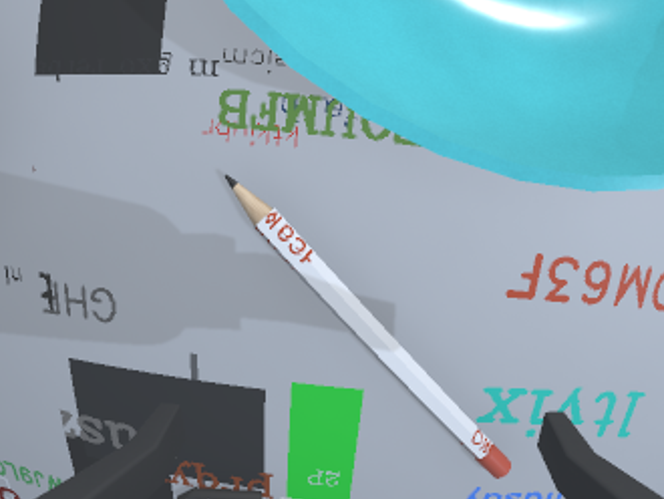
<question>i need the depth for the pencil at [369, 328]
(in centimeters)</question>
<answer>approximately 14.8cm</answer>
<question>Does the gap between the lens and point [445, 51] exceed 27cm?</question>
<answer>no</answer>
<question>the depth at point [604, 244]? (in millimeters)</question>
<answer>approximately 145mm</answer>
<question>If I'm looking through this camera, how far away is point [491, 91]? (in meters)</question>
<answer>approximately 0.109m</answer>
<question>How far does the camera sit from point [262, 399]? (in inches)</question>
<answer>approximately 6.6in</answer>
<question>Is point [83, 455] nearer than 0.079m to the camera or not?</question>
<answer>no</answer>
